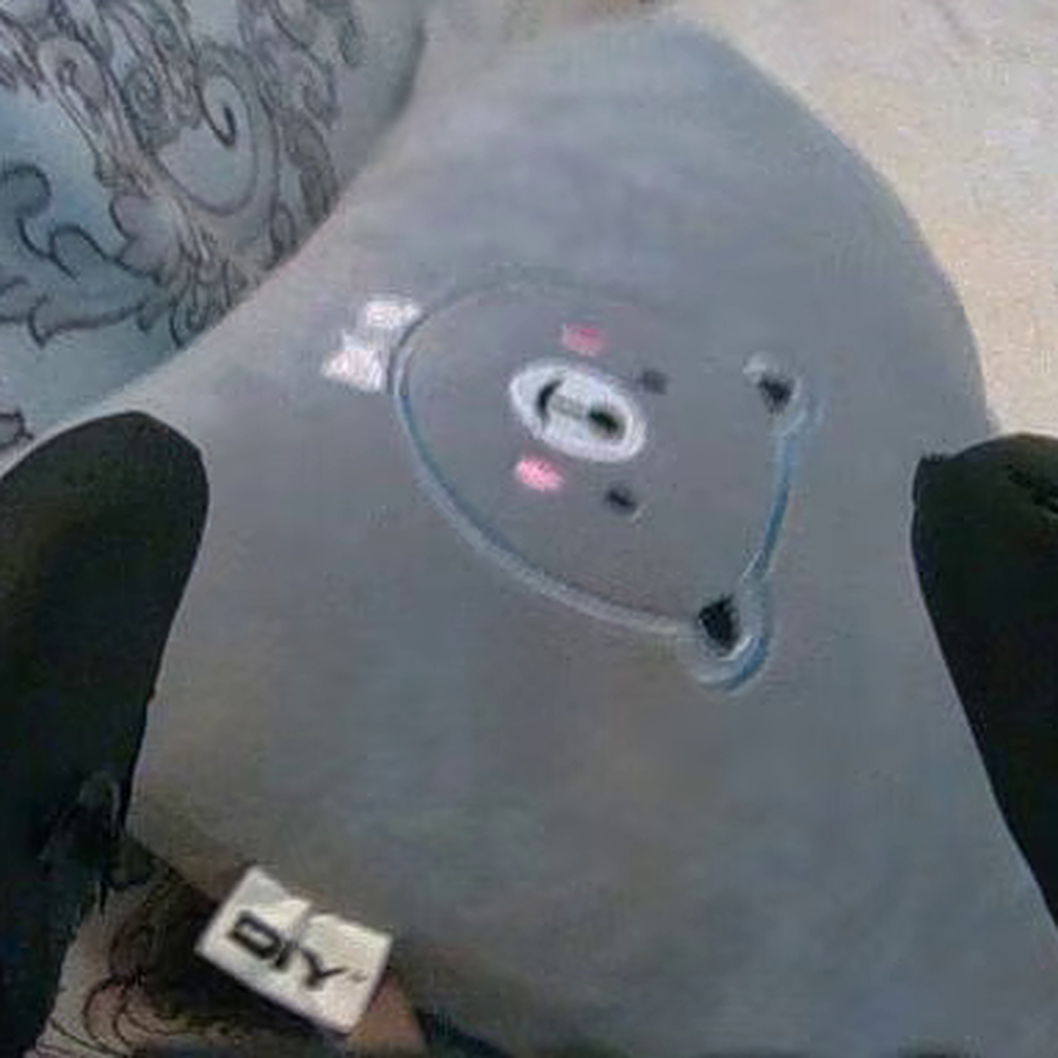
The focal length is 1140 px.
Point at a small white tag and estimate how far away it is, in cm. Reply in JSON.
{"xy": [291, 954], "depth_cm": 18.1}
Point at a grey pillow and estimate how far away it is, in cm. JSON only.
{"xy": [625, 642], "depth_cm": 19.7}
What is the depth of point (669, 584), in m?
0.20
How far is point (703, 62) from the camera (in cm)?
38.4
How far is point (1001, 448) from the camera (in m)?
0.09
